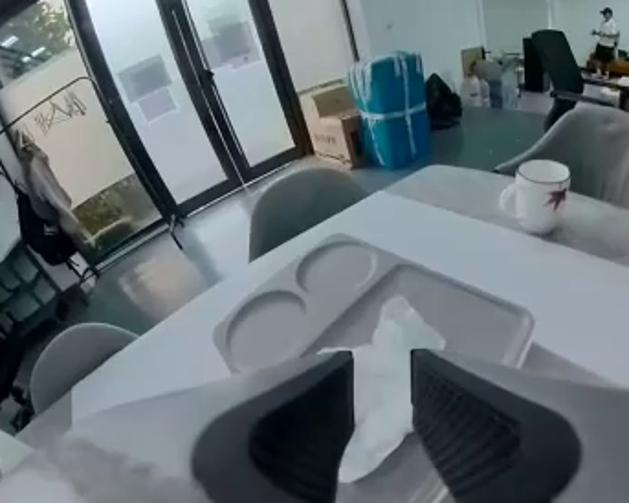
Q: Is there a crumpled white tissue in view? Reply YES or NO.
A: YES
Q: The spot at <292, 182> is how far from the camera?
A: 0.66 m
